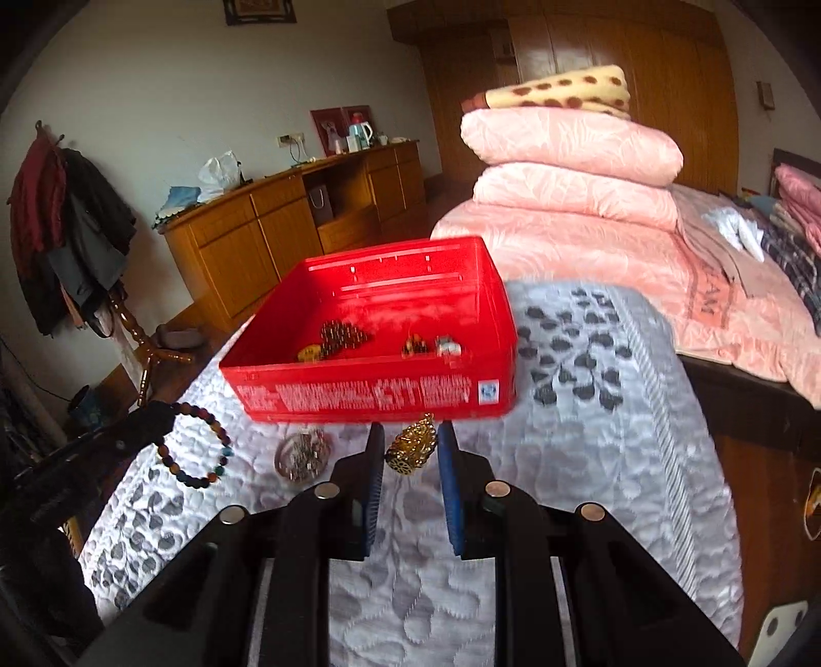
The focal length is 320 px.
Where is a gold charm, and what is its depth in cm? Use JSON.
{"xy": [414, 445], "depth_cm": 12.5}
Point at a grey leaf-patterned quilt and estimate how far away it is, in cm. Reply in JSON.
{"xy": [605, 422], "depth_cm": 21.1}
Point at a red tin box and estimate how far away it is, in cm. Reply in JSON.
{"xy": [426, 288], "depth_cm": 42.1}
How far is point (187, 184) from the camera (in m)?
1.373
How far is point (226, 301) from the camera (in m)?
1.434
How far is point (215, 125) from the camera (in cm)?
136.3
